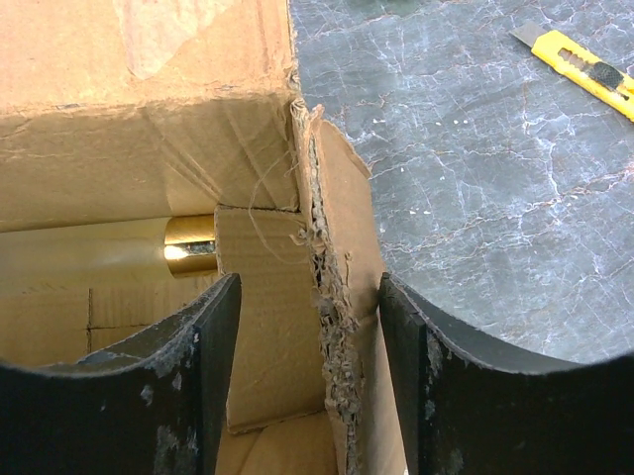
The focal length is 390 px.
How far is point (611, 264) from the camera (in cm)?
27.6
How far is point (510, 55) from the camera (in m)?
0.295
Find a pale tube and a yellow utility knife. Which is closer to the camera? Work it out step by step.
Pale tube: at (161, 247), depth ≈ 24.5 cm
Yellow utility knife: at (571, 59), depth ≈ 28.6 cm
Compare the depths: 24.5 < 28.6
Closer: pale tube
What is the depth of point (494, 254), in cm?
28.0
